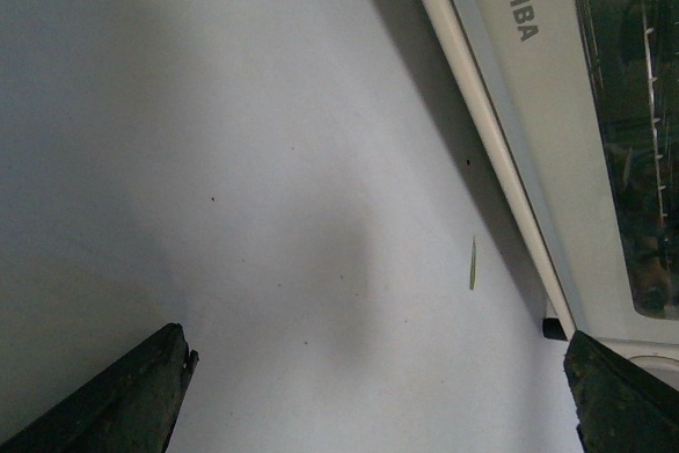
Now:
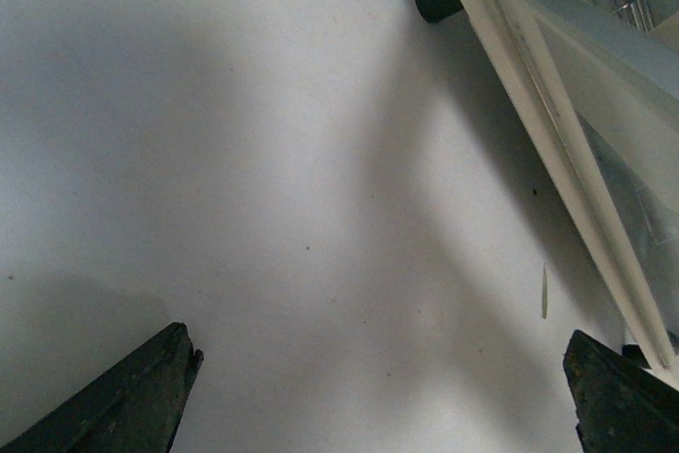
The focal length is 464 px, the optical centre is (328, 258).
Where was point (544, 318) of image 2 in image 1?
[471, 289]
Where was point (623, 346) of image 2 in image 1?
[544, 320]
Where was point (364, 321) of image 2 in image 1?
[280, 287]
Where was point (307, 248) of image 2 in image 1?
[212, 200]
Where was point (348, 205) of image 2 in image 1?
[263, 154]
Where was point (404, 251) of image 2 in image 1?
[329, 212]
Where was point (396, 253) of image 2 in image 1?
[319, 213]
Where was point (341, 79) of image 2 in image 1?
[259, 7]
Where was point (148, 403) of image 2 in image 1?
on the gripper
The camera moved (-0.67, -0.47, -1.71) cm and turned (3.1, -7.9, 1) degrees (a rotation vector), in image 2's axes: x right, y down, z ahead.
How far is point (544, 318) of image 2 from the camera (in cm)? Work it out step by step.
In image 1: (471, 289)
Lens distortion: small
Corrected for the turn = (471, 289) rotated by (-3.1, 7.9, -1) degrees = (546, 314)
Shift in y = 314 - 318 = -4 px, too small to triangulate
Estimated depth ≈ 25.7 cm
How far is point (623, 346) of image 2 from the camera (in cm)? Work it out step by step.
In image 1: (544, 320)
Lens distortion: small
Corrected for the turn = (544, 320) rotated by (-3.1, 7.9, -1) degrees = (632, 347)
Shift in x = 632 - 623 = 9 px, too small to triangulate
Estimated depth ≈ 36.6 cm
